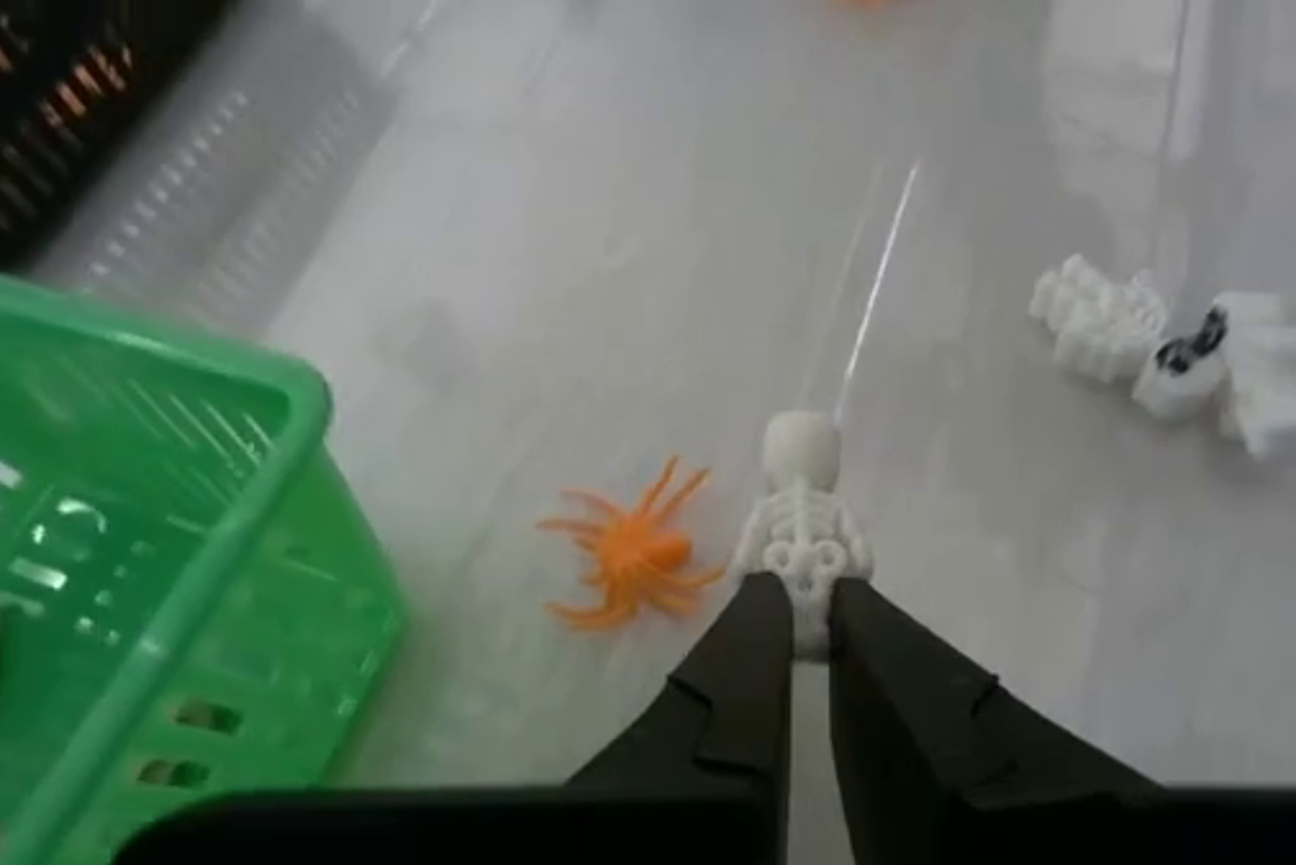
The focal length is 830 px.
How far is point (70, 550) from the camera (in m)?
0.154
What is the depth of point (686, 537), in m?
0.144
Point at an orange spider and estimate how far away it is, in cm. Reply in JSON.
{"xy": [637, 550], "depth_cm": 14.2}
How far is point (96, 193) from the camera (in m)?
0.211
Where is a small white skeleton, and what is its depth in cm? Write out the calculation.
Position in the image: (804, 542)
Edges: (748, 520), (868, 550)
Size in pixels = √((868 − 748)² + (550 − 520)²) = 124 px
Physical size ≈ 1.8 cm
Distance from the camera = focal length × physical size ÷ size in pixels = 830 × 1.8 ÷ 124 = 12.0 cm
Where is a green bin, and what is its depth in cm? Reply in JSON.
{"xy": [129, 501], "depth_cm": 15.5}
